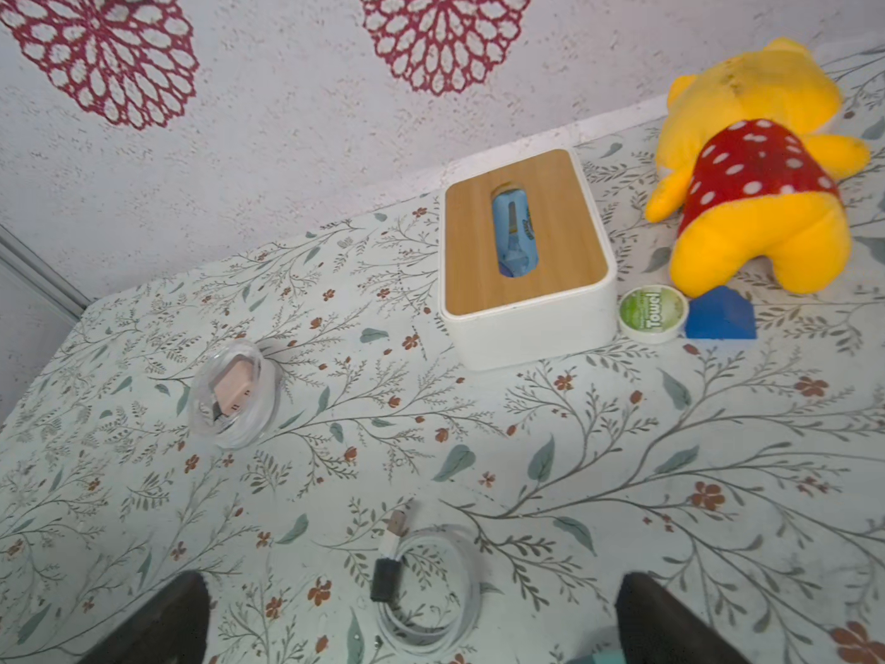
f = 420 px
Prompt: For horizontal alignment with the stationary gripper, must the dark-blue block at (x=718, y=316) be moved to the left? Format: JSON
Response: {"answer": true}

Prompt: Do your fingertips sit right of the small green tin at (x=653, y=314)? Format: JSON
Response: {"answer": false}

Prompt: Does a forward translation of 0.5 metres carry the gripper's fingertips past the point level with the small green tin at (x=653, y=314)? Format: JSON
Response: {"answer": true}

Prompt: moving the gripper 0.4 metres forward: do the fingertips end up short of the dark-blue block at (x=718, y=316)? Format: JSON
Response: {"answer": false}

